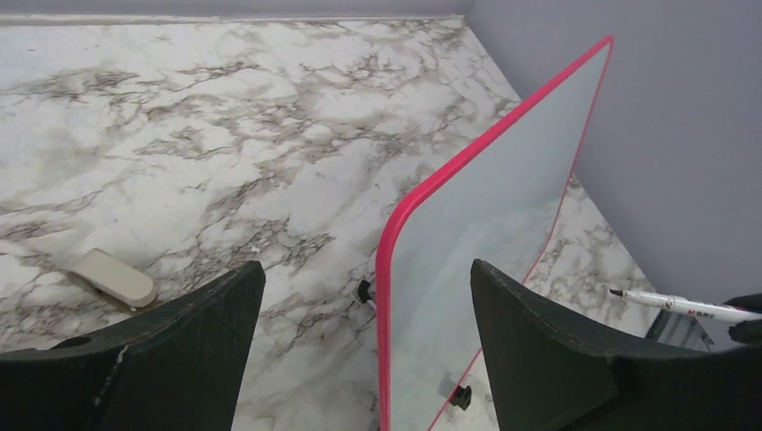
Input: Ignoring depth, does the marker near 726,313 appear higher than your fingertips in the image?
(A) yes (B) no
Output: B
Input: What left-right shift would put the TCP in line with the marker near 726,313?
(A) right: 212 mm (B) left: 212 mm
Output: A
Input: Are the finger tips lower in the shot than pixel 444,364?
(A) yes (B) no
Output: B
